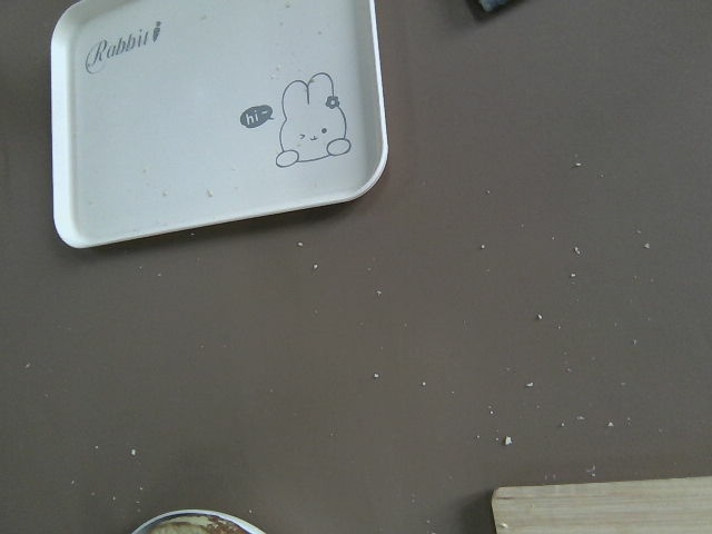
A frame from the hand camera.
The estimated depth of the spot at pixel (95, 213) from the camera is 0.445m.
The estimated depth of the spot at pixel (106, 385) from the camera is 0.430m.
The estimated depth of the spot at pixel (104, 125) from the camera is 0.449m.
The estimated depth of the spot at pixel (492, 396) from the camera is 0.312m.
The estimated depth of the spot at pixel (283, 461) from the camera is 0.363m.
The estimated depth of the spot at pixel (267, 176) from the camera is 0.381m.
